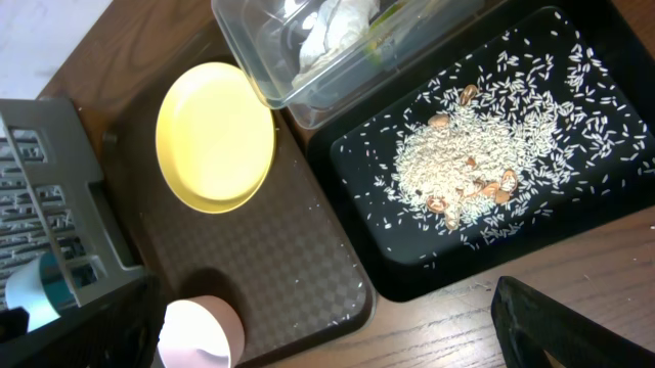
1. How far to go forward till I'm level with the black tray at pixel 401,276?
Something like 205 millimeters.
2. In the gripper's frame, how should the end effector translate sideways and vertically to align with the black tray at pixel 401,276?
Move the gripper 80 millimeters right and 163 millimeters down.
